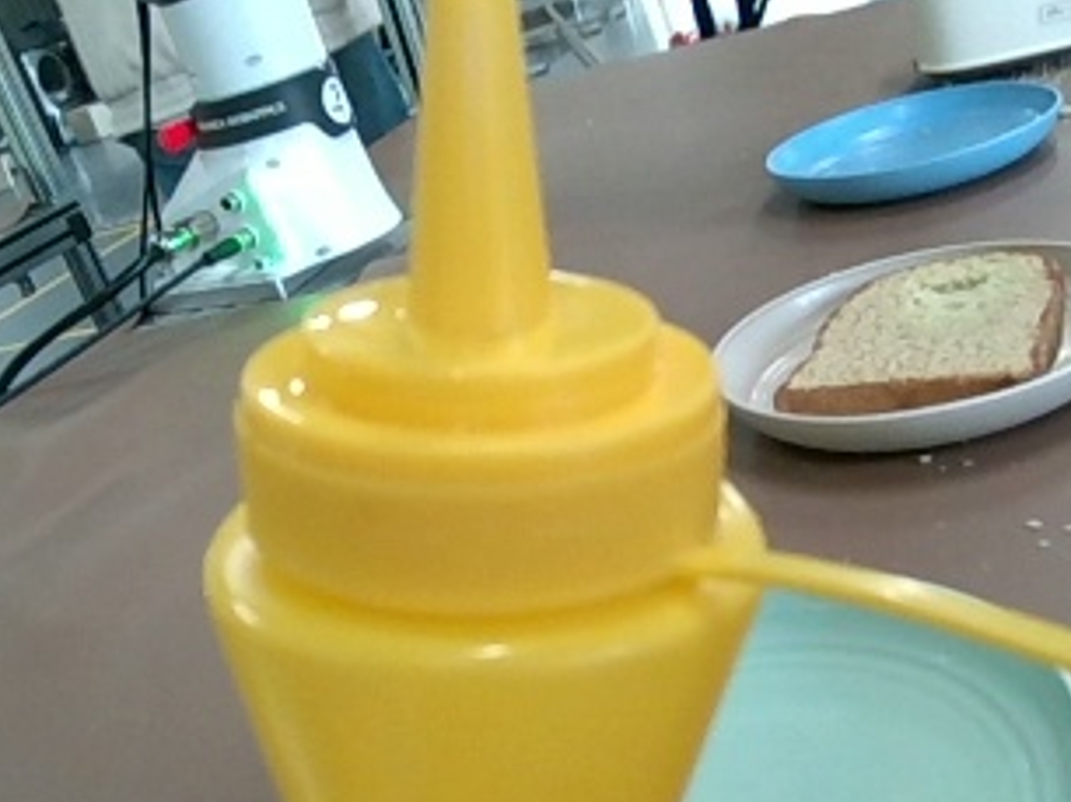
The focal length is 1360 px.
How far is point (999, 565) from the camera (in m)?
0.473
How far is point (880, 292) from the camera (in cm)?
67.2
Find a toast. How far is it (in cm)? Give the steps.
Pixel: (950, 330)
Endpoints: (805, 357), (1062, 306)
Apparent size = sqrt((1062 - 805)^2 + (357 - 306)^2) = 262 px
Actual size: about 11.6 cm
Distance = focal length * actual size / apparent size = 1360 * 11.6 / 262 = 60.2 cm
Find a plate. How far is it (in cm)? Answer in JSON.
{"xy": [894, 772], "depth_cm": 38.5}
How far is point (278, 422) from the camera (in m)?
0.100
